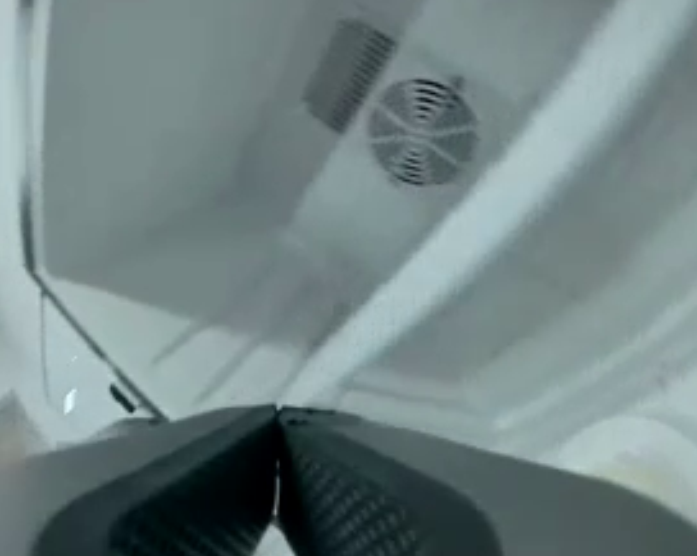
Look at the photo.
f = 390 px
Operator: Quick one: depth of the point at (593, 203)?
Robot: 26.3 centimetres
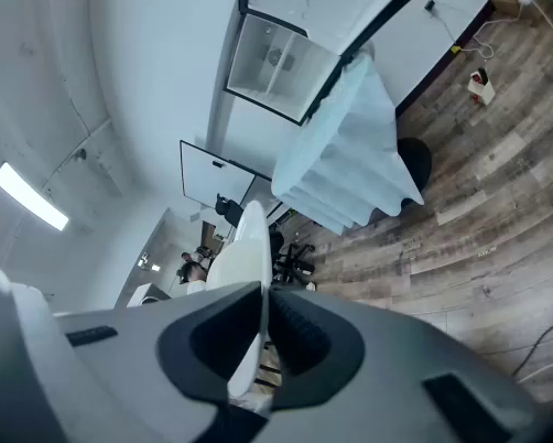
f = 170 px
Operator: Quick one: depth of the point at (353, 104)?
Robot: 38.1 centimetres
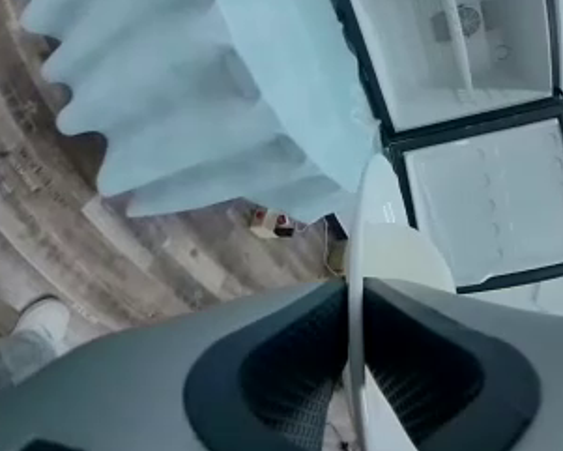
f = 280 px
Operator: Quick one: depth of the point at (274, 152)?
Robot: 35.9 centimetres
